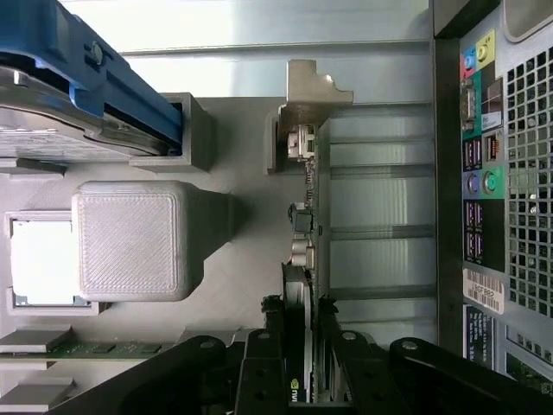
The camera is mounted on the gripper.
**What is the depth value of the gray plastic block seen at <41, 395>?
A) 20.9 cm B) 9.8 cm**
A

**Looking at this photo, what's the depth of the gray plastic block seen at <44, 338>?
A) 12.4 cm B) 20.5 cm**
B

